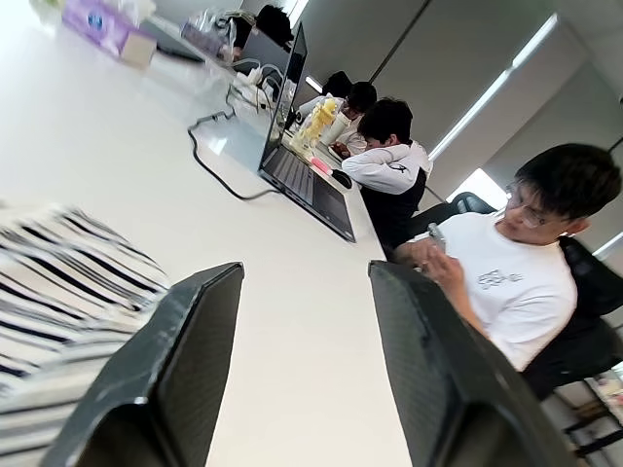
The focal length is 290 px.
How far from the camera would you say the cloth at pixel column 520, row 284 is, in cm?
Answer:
Around 73.3 centimeters.
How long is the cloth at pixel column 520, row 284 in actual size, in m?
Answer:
Around 0.364 meters.
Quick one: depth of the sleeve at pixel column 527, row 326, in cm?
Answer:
Around 71.5 centimeters.
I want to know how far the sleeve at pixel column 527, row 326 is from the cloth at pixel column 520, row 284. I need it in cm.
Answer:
Around 10.1 centimeters.
